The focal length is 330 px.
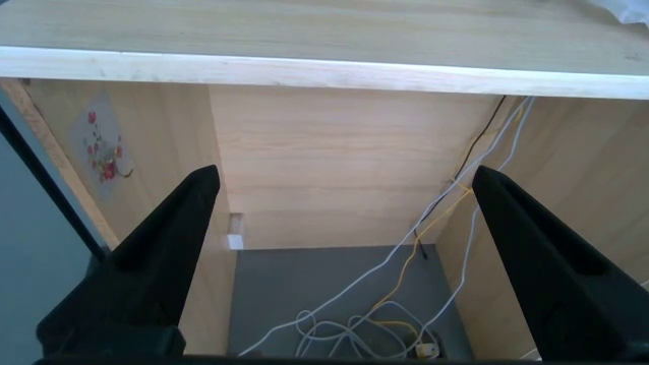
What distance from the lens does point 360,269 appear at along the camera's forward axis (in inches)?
43.82

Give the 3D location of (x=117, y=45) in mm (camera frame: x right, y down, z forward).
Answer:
(-121, -80, 197)

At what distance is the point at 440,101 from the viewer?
2.582 feet

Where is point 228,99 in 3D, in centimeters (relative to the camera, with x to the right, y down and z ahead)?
(-20.4, -17.3, 71.2)

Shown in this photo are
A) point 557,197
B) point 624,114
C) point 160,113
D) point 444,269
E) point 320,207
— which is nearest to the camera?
point 160,113

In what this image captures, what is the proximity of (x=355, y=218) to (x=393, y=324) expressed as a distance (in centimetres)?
34.1

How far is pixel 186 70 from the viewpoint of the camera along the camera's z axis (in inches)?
8.05

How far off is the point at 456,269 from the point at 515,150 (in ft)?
1.444

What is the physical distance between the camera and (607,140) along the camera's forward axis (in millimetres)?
602

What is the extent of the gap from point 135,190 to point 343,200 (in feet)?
2.246

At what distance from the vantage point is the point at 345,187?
0.958 m

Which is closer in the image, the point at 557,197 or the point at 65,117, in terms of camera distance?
the point at 65,117

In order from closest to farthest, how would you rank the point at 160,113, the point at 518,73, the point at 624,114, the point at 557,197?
the point at 518,73 < the point at 160,113 < the point at 624,114 < the point at 557,197

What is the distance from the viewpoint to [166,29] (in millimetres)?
214

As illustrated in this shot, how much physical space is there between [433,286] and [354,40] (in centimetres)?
103.4

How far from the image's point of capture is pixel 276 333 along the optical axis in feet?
3.174

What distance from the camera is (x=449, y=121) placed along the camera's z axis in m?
0.827

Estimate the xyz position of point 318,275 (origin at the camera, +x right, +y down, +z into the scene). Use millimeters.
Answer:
(-21, 303, 1090)

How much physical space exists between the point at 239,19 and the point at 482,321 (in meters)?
1.016

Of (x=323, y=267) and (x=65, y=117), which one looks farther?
(x=323, y=267)

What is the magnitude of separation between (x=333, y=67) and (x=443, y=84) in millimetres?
81

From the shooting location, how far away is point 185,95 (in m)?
0.539

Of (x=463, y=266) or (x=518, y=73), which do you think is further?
(x=463, y=266)
